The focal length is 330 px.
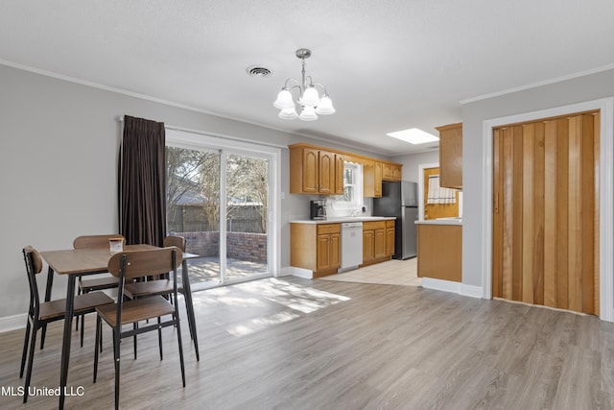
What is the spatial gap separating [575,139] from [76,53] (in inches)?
188

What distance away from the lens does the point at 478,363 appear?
92.3 inches

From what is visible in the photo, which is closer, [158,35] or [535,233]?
[158,35]

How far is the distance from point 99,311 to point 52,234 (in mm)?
1713

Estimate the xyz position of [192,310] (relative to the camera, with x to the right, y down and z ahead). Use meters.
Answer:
(-0.86, 0.79, 2.48)

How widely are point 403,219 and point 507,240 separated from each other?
122 inches

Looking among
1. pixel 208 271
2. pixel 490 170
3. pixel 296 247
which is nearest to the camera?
pixel 490 170

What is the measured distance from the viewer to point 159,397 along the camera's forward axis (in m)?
1.93

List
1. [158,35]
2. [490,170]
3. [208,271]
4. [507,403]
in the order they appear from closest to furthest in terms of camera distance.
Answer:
[507,403], [158,35], [490,170], [208,271]

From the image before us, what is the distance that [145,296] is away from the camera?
2564mm

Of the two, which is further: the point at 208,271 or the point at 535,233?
the point at 208,271

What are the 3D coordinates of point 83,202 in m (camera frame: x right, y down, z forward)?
(-2.32, -0.03, 3.45)

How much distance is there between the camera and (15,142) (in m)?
3.05

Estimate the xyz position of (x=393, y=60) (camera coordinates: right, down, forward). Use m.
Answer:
(0.78, -1.29, 2.98)

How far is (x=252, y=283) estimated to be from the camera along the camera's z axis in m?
4.85

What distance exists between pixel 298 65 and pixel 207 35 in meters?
0.86

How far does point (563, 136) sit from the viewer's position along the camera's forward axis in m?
3.46

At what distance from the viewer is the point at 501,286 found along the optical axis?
3881mm

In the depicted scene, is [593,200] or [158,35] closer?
[158,35]

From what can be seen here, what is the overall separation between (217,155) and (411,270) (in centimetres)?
375

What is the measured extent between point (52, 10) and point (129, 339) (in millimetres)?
2517

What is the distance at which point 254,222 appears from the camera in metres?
5.18

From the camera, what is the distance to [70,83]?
3.37 meters
